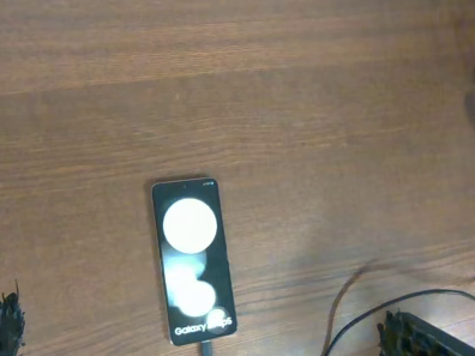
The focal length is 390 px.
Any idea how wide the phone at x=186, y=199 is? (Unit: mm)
~70 mm

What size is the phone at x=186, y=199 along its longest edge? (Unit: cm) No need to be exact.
~16 cm

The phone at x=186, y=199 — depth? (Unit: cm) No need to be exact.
~41 cm

